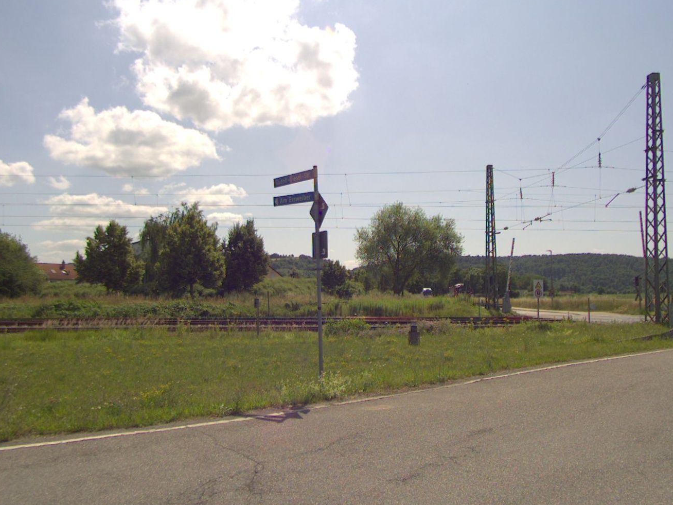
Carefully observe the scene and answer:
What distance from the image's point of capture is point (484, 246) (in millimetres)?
40548

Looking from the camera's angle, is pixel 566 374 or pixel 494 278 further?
pixel 494 278

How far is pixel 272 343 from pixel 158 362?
5702 millimetres

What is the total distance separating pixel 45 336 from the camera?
772 inches

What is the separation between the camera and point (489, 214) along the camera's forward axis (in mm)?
41116

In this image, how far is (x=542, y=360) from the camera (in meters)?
11.0

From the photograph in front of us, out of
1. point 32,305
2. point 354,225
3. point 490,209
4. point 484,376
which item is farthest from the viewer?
point 354,225

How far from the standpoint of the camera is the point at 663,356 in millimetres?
11675

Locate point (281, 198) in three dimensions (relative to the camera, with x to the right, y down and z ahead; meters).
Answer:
(-0.91, -0.84, 8.29)

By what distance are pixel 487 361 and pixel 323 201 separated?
16.1 feet

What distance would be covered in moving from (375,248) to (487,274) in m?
21.0

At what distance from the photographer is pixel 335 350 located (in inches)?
544

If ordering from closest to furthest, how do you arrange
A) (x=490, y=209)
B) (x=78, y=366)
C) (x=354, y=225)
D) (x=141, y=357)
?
(x=78, y=366) < (x=141, y=357) < (x=490, y=209) < (x=354, y=225)

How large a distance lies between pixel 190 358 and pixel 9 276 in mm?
42013

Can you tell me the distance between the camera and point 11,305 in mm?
34915

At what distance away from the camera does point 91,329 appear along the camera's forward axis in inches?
820

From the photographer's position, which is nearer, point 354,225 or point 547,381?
point 547,381

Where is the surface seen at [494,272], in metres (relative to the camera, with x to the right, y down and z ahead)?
(12.33, 1.56, 40.49)

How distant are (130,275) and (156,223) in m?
10.3

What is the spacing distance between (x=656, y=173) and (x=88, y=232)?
151 feet

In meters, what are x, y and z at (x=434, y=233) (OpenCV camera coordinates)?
(11.90, -2.15, 63.00)

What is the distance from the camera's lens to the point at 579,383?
804 centimetres

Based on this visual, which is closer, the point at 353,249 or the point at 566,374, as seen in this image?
the point at 566,374
